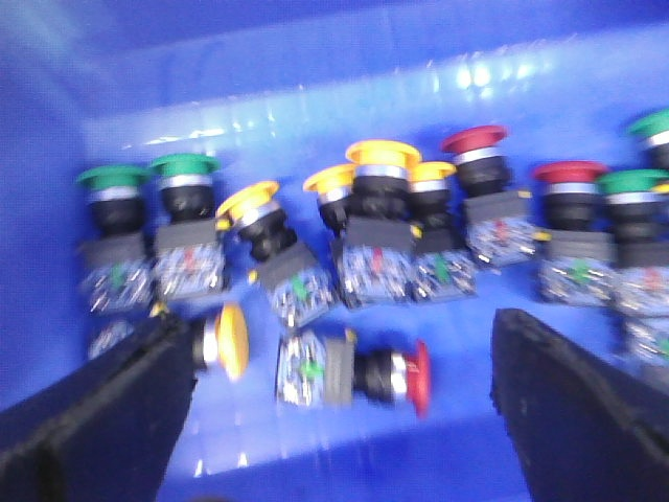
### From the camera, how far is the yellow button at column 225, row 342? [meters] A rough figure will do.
0.26m

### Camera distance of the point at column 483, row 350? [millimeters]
290mm

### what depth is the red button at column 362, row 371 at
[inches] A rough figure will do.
10in

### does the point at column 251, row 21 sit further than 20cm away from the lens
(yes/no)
yes

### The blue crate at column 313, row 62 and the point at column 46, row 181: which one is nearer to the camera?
the point at column 46, row 181

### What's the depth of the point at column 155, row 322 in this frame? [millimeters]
100mm

